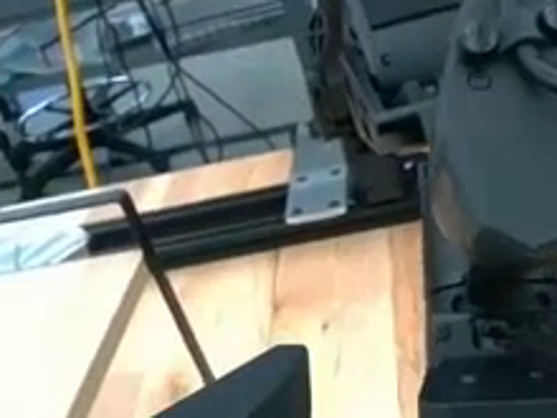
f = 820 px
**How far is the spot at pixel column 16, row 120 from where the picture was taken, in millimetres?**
3110 millimetres

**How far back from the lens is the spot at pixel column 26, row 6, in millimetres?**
2478 millimetres

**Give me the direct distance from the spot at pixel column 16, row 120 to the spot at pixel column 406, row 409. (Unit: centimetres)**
282.3 centimetres

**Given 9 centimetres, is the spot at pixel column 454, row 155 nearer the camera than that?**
no

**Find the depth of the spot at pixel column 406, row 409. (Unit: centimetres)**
49.2 centimetres

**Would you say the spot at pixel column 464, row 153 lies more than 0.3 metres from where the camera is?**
no

